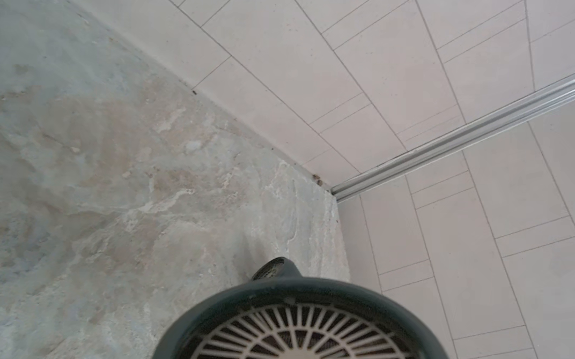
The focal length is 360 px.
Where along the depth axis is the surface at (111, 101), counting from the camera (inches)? ~16.4 in.
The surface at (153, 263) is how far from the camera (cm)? ~37.9 cm.
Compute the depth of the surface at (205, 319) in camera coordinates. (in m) ~0.080 m.
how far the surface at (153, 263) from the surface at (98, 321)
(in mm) ~76 mm.
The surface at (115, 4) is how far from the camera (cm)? ~46.8 cm.
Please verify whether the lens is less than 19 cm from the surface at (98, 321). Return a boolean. False
